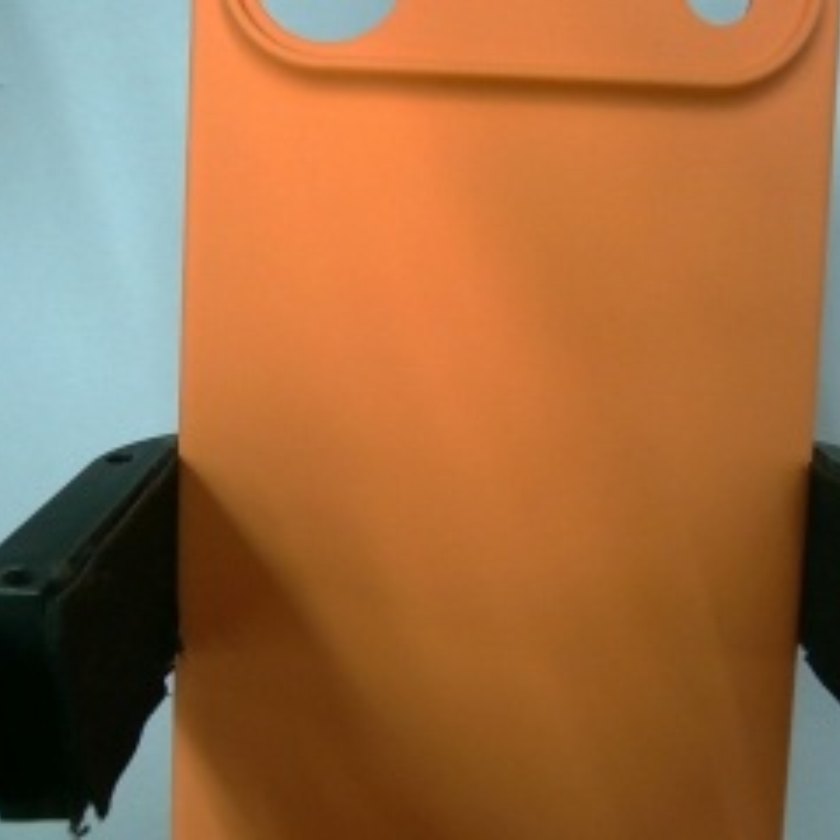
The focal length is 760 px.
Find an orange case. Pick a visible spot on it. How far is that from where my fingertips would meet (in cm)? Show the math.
Where the fingertips would meet: at (469, 464), depth ≈ 11.2 cm
Orange case: at (509, 183), depth ≈ 7.7 cm
Forward = object depth - fingertip depth = 7.7 - 11.2 = -3.5 cm
Right of the fingertips ≈ 0.1 cm
Down from the fingertips ≈ -3.1 cm
Total distance = √(forward² + right² + down²) = √((-3.5)² + 0.1² + (-3.1)²) = 4.7 cm
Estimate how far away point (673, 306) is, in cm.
7.8
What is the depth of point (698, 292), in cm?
7.8
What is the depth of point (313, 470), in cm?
7.9
